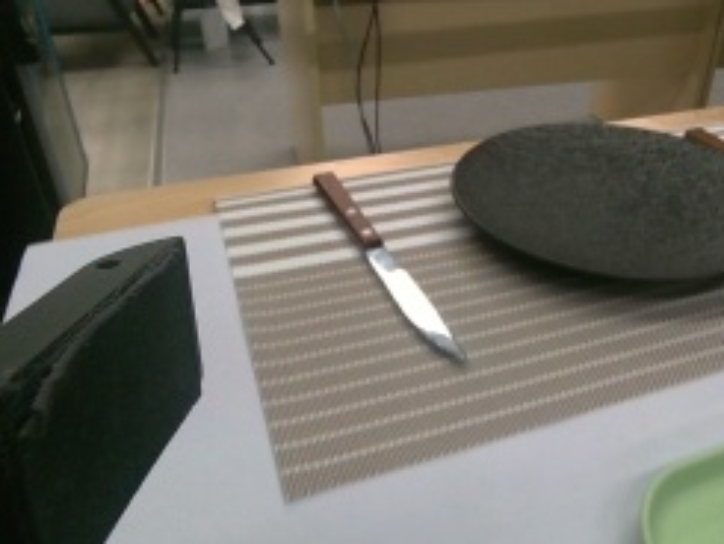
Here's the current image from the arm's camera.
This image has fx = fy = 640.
[INFO] range delta pixel (75, 66) minus pixel (364, 238): 9 ft.
[INFO] estimated depth of pixel (42, 104): 5 ft.
[INFO] distance pixel (716, 498) to pixel (506, 25): 5 ft.
